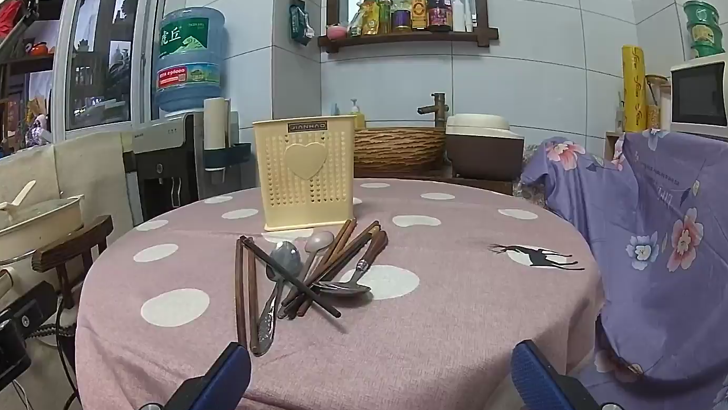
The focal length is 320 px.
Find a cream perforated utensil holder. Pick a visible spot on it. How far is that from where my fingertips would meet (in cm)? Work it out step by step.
Where the fingertips would meet: pixel (382, 341), depth ≈ 12.9 cm
Cream perforated utensil holder: pixel (304, 157), depth ≈ 41.5 cm
Ahead = object depth − fingertip depth = 41.5 − 12.9 = 28.6 cm
Right of the fingertips ≈ -10.3 cm
Down from the fingertips ≈ -16.3 cm
Total distance = √(ahead² + right² + down²) = √(28.6² + (-10.3)² + (-16.3)²) = 34.5 cm
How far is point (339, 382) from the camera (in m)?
0.170
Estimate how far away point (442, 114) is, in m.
1.179
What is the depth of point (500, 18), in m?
1.029
